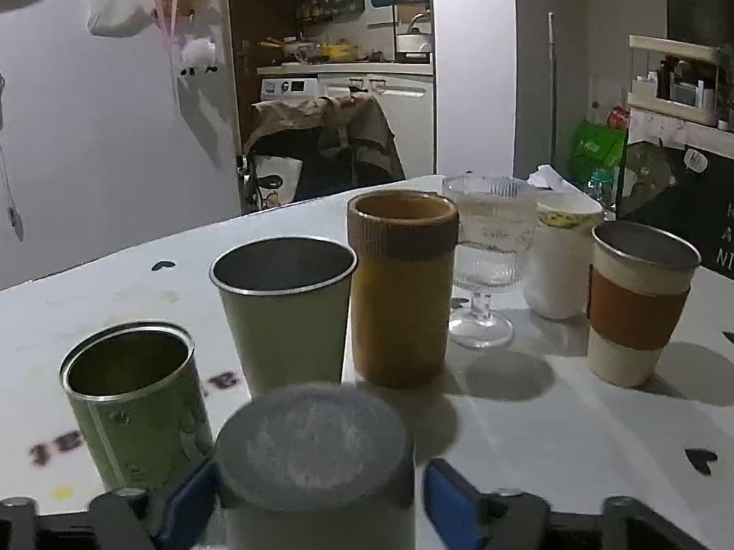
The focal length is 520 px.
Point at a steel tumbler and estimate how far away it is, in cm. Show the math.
Location: (283, 313)
Edge pixels: (228, 322), (349, 302)
Size in pixels = √((349 - 228)² + (322 - 302)²) = 123 px
Actual size ≈ 6.9 cm
Distance = focal length · actual size / size in pixels = 520 · 6.9 / 123 = 29.2 cm
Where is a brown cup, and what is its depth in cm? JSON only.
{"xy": [401, 285], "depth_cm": 32.6}
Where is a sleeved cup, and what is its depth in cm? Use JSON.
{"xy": [637, 299], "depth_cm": 30.3}
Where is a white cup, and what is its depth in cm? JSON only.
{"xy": [561, 250], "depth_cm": 39.3}
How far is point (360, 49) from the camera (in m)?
2.86
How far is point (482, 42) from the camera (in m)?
1.68
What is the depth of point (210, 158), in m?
1.27
